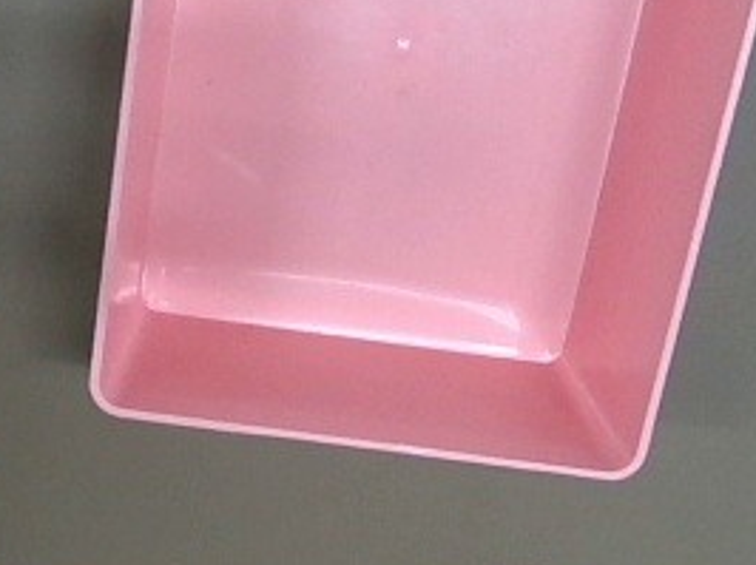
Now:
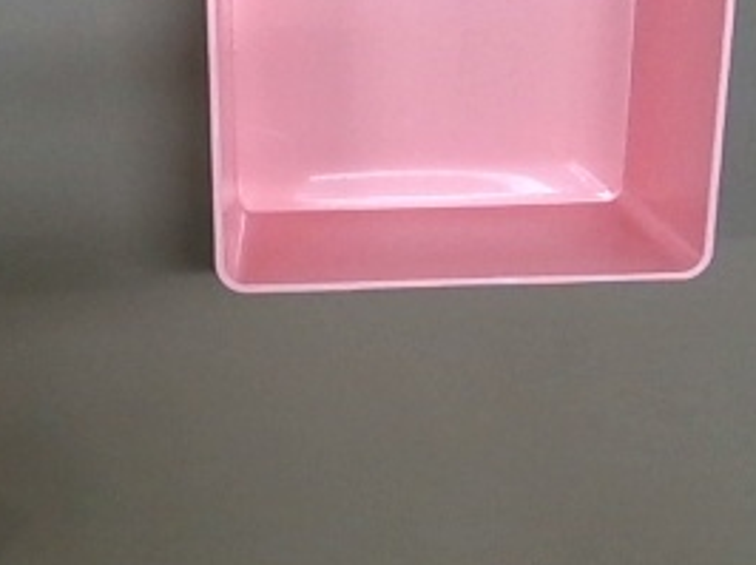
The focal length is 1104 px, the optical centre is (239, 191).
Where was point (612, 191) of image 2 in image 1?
[551, 353]
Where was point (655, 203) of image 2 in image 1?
[594, 375]
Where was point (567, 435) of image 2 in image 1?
out of view
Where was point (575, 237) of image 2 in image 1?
[500, 403]
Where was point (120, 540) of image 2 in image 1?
out of view
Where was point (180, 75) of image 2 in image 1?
[97, 149]
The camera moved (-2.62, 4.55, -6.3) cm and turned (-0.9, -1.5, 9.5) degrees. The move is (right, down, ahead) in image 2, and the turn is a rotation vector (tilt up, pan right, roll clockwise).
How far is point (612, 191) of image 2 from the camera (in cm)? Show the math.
In image 1: (551, 353)
Lens distortion: small
Corrected for the turn = (551, 353) rotated by (0.9, 1.5, -9.5) degrees = (603, 280)
Parallax in y = 280 - 191 = 89 px
Pixels from centre = 280 - 191 = 89 px
Depth = (focal length * move down - pixels from centre * move ahead) / parallax = (1104 * 4.55 - 89 * (-6.3)) / 89 = (5023.2 - (-560.7)) / 89 = 5583.9 / 89 = 62.7 cm
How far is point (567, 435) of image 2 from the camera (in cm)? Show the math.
In image 1: out of view, so can't triangulate
Depth by eye ~ 66.6 cm
